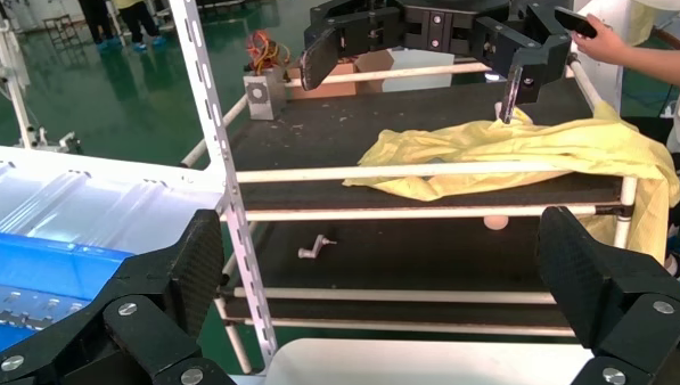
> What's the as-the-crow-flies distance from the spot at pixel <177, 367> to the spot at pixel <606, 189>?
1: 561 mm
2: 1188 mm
2
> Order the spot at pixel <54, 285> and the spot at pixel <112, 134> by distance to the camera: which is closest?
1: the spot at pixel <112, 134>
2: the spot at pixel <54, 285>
2
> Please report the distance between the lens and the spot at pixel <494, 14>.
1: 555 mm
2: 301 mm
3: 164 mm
2
